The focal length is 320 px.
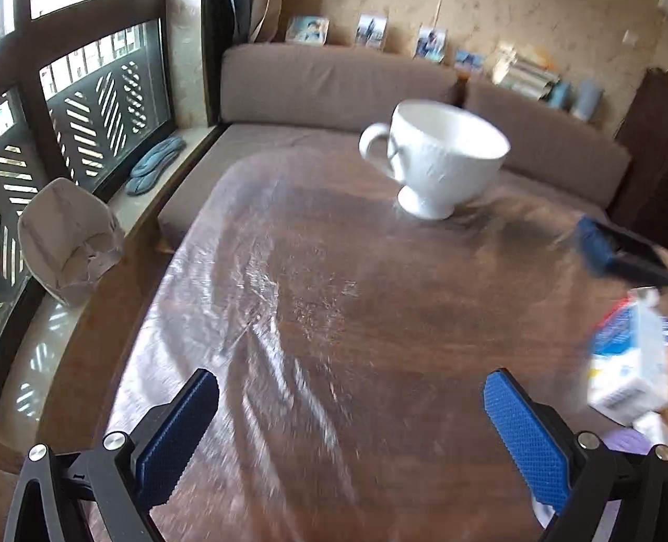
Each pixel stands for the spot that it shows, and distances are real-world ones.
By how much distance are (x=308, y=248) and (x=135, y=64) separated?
1.319 metres

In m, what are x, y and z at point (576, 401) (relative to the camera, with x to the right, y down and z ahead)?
(0.149, 0.079, 0.143)

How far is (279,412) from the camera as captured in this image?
134 mm

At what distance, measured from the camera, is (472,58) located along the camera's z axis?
1.102 m

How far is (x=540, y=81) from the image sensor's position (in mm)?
1022

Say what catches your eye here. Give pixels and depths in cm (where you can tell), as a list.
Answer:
- paper-lined bin (69,243)
- worktop (331,323): 16.8 cm
- crumpled blue-and-white carton (631,363)
- white footed cup (434,161): 18.6 cm

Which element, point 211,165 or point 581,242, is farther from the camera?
point 211,165

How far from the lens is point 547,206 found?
273mm

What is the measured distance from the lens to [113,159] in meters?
0.971

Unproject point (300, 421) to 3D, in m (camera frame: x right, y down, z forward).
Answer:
(-0.016, 0.067, 0.132)

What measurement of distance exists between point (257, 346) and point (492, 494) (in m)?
0.139

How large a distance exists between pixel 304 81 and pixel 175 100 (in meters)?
0.578

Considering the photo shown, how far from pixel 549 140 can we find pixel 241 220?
4.577 ft

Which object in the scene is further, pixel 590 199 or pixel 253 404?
pixel 590 199

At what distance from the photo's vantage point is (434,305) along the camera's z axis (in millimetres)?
181

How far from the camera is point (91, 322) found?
666 millimetres

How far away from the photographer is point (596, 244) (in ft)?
0.789
